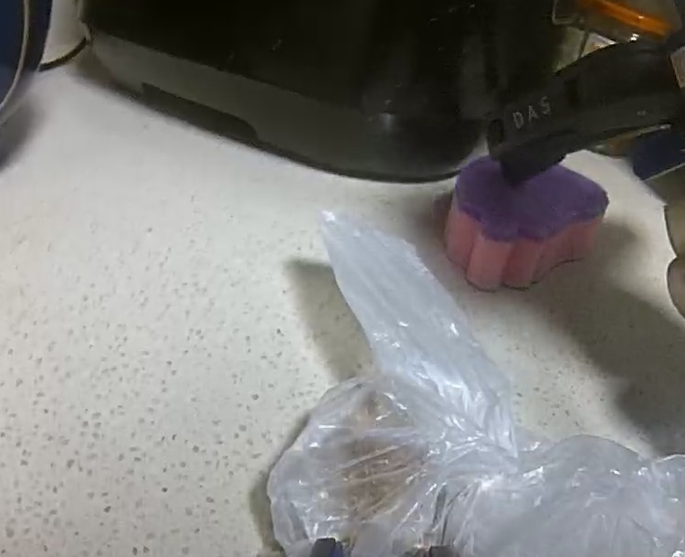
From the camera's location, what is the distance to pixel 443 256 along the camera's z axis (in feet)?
1.040

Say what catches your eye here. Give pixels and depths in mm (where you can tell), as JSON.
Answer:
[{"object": "crumpled clear plastic bag", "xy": [447, 455]}, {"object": "speckled white counter", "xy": [9, 389], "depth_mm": 206}]

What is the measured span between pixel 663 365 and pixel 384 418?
164 millimetres

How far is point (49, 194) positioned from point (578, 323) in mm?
258

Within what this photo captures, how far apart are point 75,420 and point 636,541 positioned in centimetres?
16.9

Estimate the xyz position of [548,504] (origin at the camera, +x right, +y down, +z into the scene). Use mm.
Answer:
(53, 57, 162)

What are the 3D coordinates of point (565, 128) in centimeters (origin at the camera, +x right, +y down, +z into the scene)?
(7.7, -5.5, 22.7)

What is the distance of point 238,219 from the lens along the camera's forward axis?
31.5 centimetres

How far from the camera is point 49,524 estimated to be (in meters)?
0.167

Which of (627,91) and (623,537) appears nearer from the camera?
(623,537)

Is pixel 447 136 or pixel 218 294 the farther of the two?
pixel 447 136

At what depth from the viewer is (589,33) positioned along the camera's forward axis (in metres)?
0.461

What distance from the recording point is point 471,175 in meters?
0.311

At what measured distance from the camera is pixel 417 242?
0.323 metres

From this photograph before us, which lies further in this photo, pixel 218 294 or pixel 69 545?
pixel 218 294

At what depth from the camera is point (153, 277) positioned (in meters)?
0.268

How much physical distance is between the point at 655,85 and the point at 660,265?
19.5 centimetres

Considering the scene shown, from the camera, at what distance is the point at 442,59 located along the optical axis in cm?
33.4
